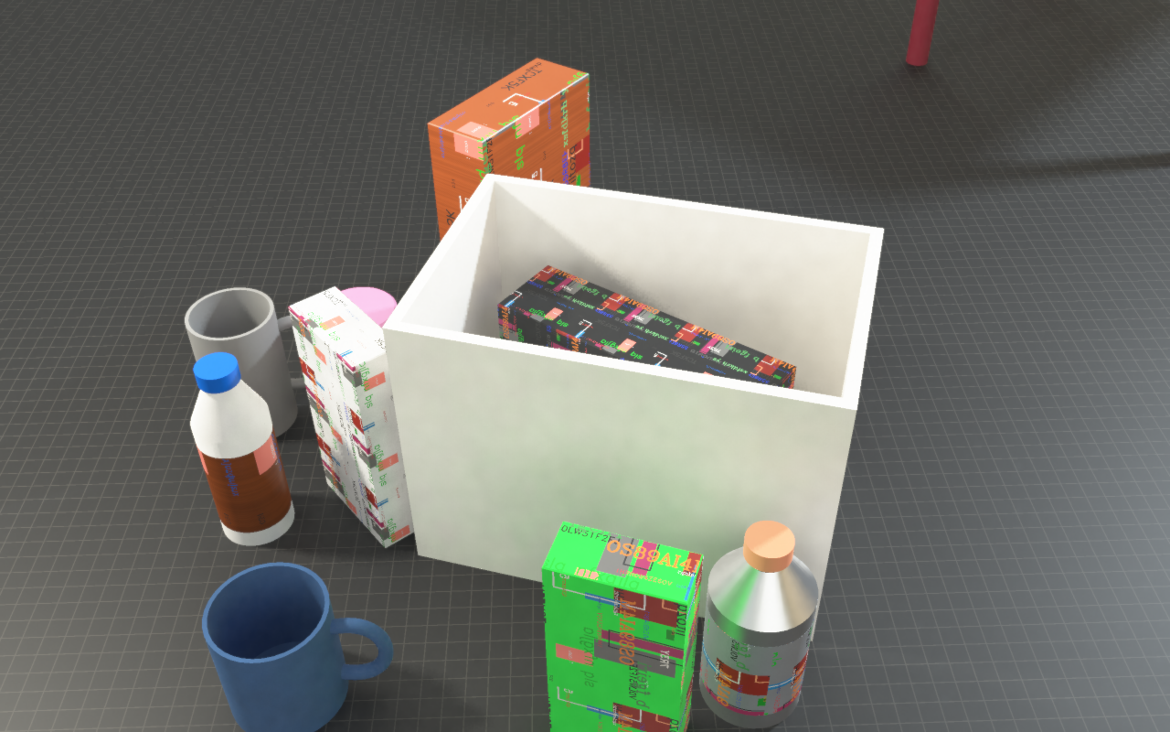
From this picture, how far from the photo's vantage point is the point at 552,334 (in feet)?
2.692

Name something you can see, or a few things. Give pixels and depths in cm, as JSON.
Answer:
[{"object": "box", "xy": [619, 632], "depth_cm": 65.7}, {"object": "mug", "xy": [275, 626], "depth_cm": 78.9}]

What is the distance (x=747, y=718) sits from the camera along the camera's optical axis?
745mm

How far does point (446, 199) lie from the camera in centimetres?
97.6

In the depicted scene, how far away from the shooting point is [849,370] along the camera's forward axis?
691 millimetres

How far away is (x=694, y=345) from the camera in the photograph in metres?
0.800

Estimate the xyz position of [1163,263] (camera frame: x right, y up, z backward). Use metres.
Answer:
(0.588, 0.105, -1.156)

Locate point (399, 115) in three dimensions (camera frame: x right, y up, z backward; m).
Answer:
(-0.231, 0.312, -1.418)

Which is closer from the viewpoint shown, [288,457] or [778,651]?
[778,651]

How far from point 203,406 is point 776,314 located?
0.428 m

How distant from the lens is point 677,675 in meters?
0.665

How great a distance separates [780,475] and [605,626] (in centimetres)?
14.8

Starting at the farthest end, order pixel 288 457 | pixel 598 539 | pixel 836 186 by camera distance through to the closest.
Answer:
1. pixel 836 186
2. pixel 288 457
3. pixel 598 539

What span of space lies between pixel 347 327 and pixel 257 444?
4.51 inches

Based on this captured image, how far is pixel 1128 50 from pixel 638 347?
3.608ft

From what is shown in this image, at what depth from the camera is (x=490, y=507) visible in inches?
31.89

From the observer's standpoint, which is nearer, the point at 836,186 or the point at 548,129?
the point at 548,129

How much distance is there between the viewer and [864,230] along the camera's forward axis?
81.0 centimetres
